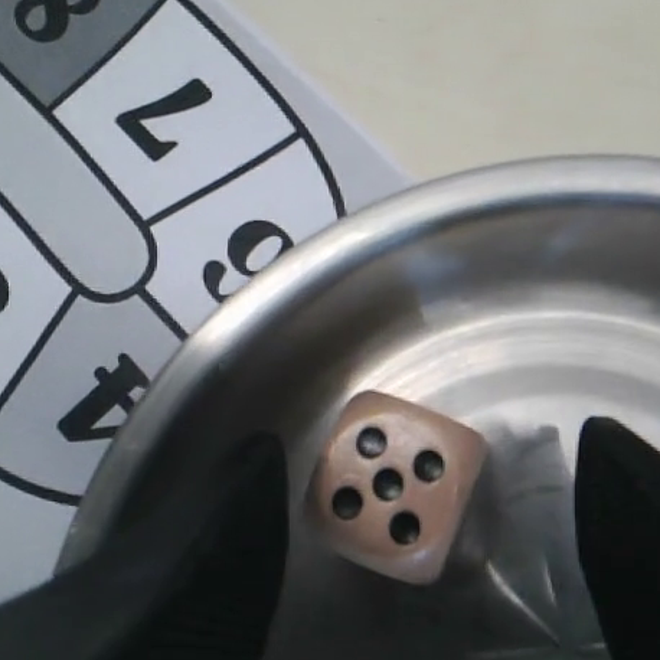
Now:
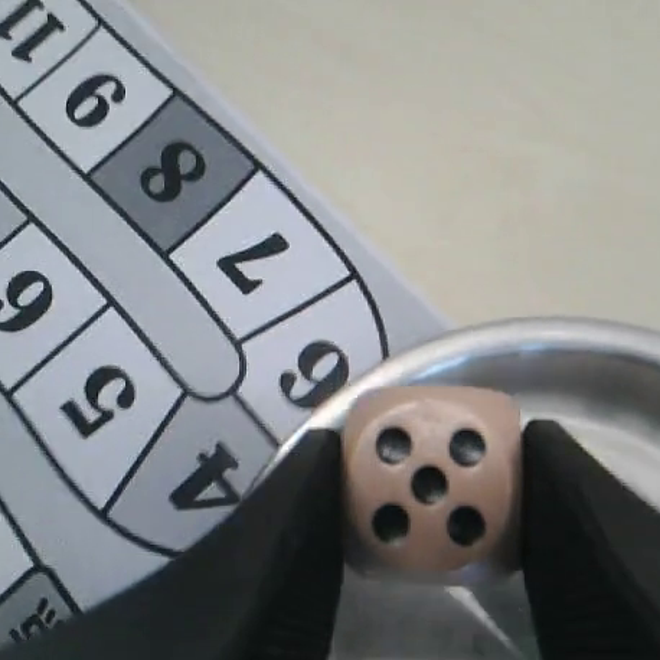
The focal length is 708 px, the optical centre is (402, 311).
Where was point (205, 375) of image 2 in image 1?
[102, 267]
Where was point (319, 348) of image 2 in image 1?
[256, 230]
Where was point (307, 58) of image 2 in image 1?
out of view
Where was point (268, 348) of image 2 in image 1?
[186, 230]
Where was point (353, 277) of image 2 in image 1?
[300, 135]
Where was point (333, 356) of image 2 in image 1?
[275, 241]
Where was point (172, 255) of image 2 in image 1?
[56, 112]
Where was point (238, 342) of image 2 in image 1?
[145, 223]
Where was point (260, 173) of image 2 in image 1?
[173, 0]
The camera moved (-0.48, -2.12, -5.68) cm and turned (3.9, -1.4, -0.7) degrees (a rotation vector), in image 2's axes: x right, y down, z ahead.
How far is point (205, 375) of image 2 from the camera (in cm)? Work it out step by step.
Match in image 1: (102, 267)
Lens distortion: small
Corrected for the turn = (102, 267) rotated by (-3.9, 1.4, 0.7) degrees = (123, 312)
Shift in x = 123 - 205 = -82 px
Pixels from centre = 123 - 402 = -279 px
Depth = (focal length * move right - pixels from centre * move ahead) / shift = (708 * (-0.48) - (-279) * (-5.68)) / (-82) = (-339.84 - 1584.72) / (-82) = -1924.56 / (-82) = 23.5 cm
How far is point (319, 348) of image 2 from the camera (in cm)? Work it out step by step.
Match in image 1: (256, 230)
Lens distortion: small
Corrected for the turn = (256, 230) rotated by (-3.9, 1.4, 0.7) degrees = (275, 277)
Shift in y = 277 - 348 = -71 px
Pixels from centre = 277 - 311 = -34 px
Depth = (focal length * move down - pixels from centre * move ahead) / shift = (708 * (-2.12) - (-34) * (-5.68)) / (-71) = (-1500.96 - 193.12) / (-71) = -1694.08 / (-71) = 23.9 cm
